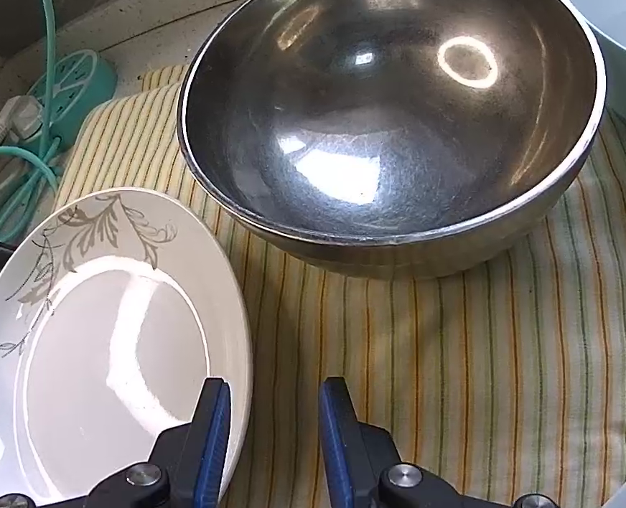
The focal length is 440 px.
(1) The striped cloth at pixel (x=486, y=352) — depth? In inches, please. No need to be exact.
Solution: approx. 6 inches
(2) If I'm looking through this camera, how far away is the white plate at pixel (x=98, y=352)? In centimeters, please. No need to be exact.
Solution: approx. 20 centimeters
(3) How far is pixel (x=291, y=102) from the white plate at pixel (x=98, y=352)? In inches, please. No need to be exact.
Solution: approx. 6 inches
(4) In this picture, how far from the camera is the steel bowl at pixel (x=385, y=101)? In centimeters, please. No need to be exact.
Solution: approx. 17 centimeters
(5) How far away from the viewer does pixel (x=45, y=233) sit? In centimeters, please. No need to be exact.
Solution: approx. 21 centimeters
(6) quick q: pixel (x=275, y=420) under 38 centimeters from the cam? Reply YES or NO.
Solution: YES
